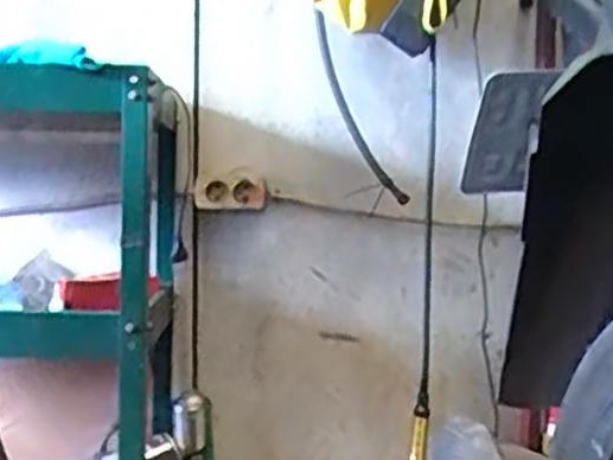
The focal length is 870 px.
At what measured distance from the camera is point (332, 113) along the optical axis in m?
1.47

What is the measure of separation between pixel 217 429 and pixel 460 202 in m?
0.55

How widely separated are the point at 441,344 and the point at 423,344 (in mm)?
37

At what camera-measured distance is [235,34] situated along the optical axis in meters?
1.54

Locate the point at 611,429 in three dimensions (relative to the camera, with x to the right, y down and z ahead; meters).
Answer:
(0.225, 0.148, 0.650)

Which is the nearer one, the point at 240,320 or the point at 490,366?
the point at 490,366

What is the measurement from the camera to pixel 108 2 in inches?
61.57

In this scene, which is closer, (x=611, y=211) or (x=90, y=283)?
(x=611, y=211)

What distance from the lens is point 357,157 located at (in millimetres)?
1447

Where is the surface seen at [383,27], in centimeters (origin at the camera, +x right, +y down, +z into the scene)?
(12.0, -31.4, 135.5)

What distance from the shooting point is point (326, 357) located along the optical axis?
4.939ft

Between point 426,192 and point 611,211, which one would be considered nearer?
point 611,211

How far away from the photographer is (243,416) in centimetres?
147.4

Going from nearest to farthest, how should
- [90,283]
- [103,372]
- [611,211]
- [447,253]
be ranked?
1. [611,211]
2. [103,372]
3. [90,283]
4. [447,253]

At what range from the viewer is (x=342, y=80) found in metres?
1.55

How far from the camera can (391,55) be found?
1469 mm

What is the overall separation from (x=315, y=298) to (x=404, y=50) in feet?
1.46

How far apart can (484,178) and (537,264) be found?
8.38 inches

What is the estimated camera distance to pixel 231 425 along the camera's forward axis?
146.9 centimetres

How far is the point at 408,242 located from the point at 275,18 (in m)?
0.46

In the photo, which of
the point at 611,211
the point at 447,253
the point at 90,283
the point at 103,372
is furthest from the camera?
the point at 447,253

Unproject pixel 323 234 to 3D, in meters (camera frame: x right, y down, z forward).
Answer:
(0.028, 0.007, 1.498)

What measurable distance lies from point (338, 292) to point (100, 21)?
25.50 inches
